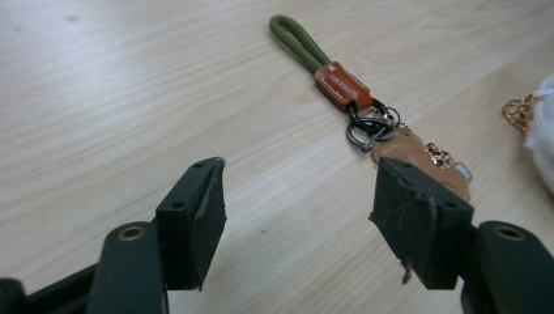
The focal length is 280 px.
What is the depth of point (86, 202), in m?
0.132
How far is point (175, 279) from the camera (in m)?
0.070
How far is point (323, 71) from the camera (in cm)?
18.8
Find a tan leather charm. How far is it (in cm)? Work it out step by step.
Location: (404, 148)
Edges: (385, 141), (471, 178)
Span in pixels = √((471 - 385)² + (178 - 141)²) = 94 px
Real span ≈ 5.3 cm
Distance = focal length × real span / span in pixels = 280 × 5.3 / 94 = 15.8 cm
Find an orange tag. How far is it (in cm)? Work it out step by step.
Location: (339, 84)
Edges: (322, 67), (364, 108)
Span in pixels = √((364 - 322)² + (108 - 67)²) = 59 px
Real span ≈ 4.0 cm
Distance = focal length × real span / span in pixels = 280 × 4.0 / 59 = 19.0 cm
